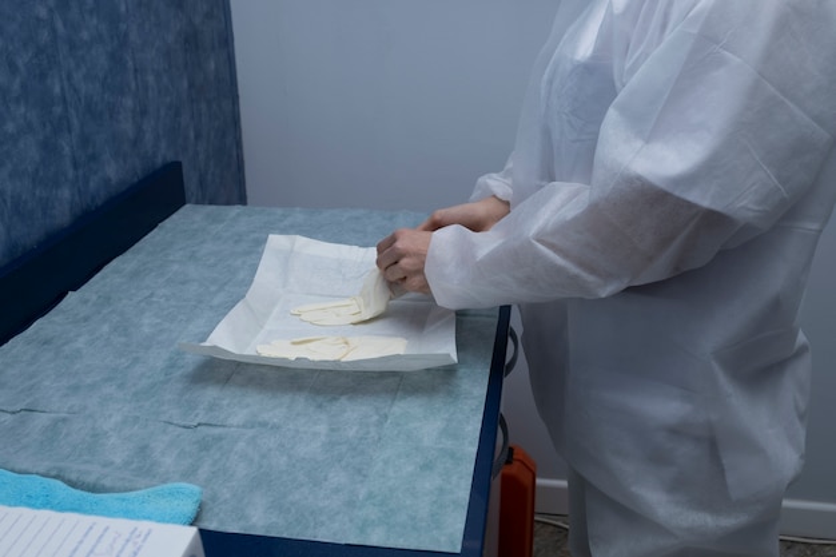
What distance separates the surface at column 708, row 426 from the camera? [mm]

1322 mm

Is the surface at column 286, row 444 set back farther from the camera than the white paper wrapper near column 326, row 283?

no

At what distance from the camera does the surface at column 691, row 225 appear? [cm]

118.8 cm

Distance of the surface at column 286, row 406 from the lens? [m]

1.289 m

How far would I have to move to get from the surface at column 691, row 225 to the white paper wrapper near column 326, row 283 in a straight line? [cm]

55.6 cm

